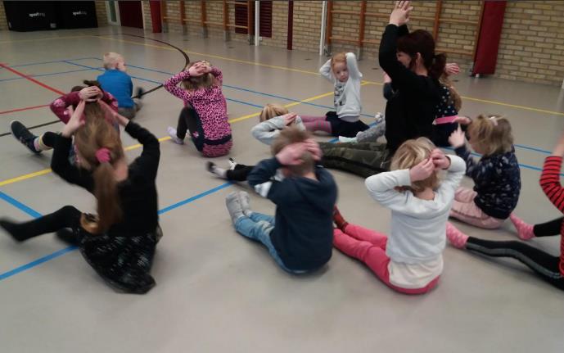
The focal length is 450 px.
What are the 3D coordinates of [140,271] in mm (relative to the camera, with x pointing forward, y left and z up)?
(2115, 661, -443)

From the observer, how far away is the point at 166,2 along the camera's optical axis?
11391 millimetres

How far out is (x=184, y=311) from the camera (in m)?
1.97

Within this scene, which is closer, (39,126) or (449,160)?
(449,160)

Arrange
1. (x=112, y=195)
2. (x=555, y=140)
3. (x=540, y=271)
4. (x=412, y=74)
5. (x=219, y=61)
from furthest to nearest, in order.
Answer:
(x=219, y=61)
(x=555, y=140)
(x=412, y=74)
(x=540, y=271)
(x=112, y=195)

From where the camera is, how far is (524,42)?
6668 millimetres

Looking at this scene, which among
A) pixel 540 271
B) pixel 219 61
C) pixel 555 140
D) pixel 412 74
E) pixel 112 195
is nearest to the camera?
pixel 112 195

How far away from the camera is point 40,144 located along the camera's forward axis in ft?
11.6

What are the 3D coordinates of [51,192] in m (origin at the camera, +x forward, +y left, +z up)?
(3.03, 1.54, -0.10)

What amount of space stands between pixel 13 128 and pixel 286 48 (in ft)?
21.8

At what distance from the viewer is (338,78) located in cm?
399

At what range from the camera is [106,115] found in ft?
8.38

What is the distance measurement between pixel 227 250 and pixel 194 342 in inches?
26.9

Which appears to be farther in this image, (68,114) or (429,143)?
(68,114)

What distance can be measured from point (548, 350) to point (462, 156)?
1.40 metres

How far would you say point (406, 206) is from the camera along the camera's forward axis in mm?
1904

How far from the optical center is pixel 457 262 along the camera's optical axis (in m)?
2.36

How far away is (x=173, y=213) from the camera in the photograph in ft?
9.16

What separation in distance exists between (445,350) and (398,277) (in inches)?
14.7

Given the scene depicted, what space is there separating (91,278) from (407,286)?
4.90 feet

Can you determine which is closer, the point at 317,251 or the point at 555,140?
the point at 317,251

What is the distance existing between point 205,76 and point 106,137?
5.92 ft

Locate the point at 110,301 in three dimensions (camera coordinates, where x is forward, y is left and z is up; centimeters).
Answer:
(203, 77, -56)
